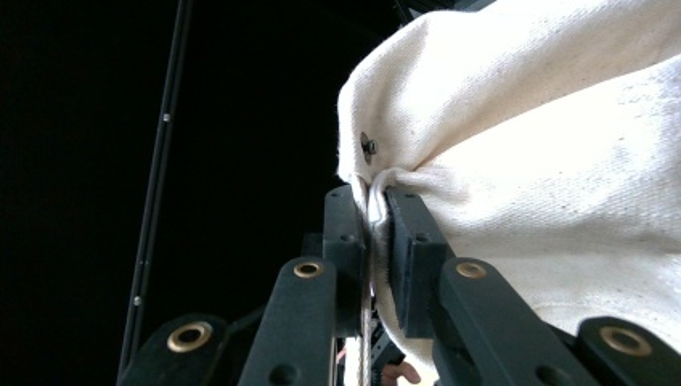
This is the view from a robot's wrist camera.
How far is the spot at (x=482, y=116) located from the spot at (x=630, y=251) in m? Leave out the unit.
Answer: 0.075
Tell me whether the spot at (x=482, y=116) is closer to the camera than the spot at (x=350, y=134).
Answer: No
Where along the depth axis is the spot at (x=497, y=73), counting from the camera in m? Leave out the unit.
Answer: 0.121
